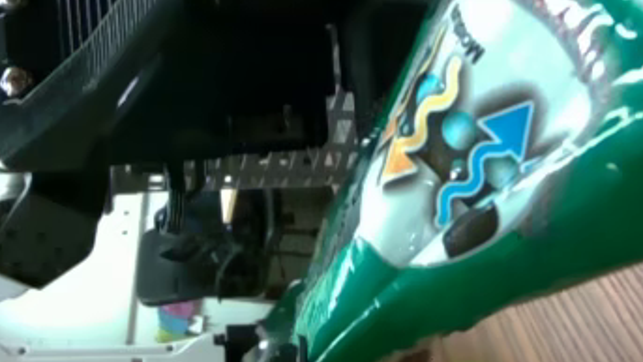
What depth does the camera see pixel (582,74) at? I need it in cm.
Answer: Roughly 6.2 cm from the viewpoint.
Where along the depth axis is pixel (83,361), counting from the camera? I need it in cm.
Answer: 46.3 cm or so.
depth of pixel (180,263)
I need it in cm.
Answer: 291.1 cm, roughly.
